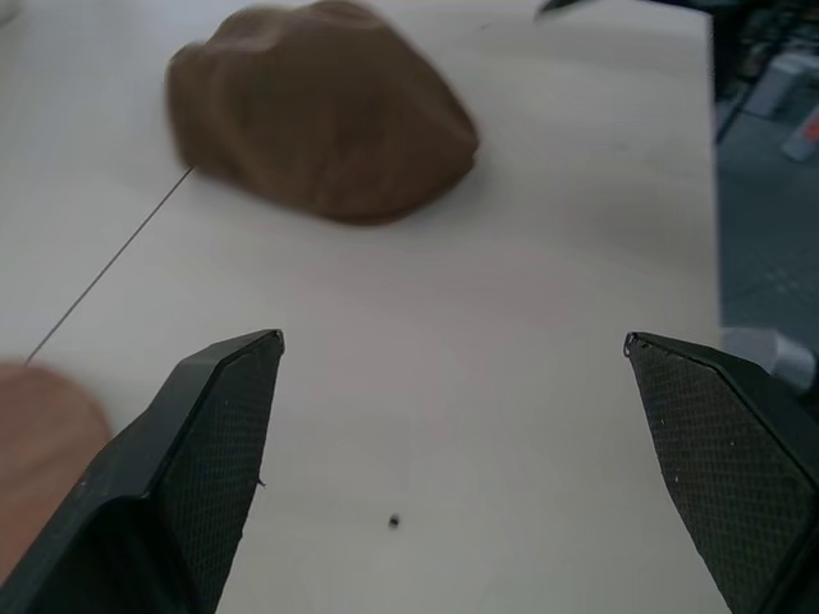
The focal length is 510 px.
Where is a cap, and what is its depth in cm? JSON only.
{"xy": [321, 108], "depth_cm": 34.8}
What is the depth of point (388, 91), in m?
0.36
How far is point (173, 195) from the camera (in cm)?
36.9
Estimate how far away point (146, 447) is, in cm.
6.1
